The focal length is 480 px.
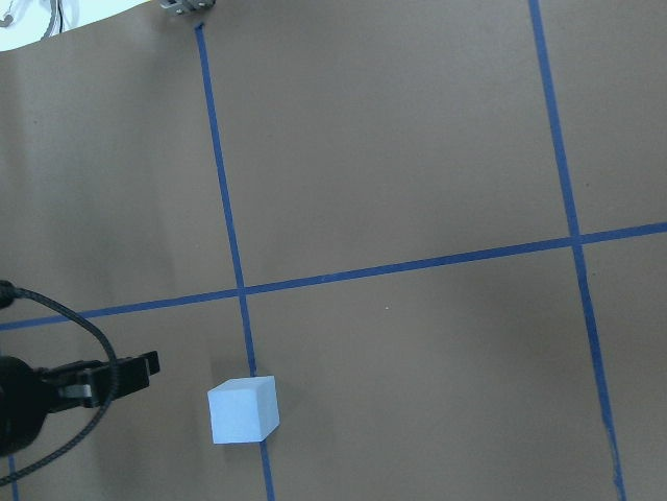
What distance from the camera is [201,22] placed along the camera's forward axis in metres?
0.624

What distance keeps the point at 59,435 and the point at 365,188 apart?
545 millimetres

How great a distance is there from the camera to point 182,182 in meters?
0.629

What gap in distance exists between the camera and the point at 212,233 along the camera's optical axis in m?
0.618

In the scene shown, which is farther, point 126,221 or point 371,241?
point 126,221

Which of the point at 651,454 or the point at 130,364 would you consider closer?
the point at 130,364

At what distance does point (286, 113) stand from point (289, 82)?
0.123 ft

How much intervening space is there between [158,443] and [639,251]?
2.034 feet

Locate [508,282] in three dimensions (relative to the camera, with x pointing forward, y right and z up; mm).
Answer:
(533, 193, -37)

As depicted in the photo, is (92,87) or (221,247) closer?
(221,247)

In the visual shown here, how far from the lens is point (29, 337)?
684 mm

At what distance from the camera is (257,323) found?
60.2 cm

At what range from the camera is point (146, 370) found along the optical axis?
0.453 meters

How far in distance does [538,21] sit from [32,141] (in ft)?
2.237

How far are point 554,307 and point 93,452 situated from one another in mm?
623

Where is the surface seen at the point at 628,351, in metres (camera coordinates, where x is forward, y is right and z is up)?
(0.504, 0.310, -0.108)

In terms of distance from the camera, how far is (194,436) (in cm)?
62.1

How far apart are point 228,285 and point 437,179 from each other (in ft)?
0.947

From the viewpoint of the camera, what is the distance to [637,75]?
503mm

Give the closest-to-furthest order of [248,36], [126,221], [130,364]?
[130,364]
[248,36]
[126,221]

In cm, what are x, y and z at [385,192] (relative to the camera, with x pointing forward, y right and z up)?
(56.6, 6.0, 6.6)

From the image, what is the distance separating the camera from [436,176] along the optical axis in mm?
552

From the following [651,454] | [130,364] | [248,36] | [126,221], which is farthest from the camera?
[126,221]
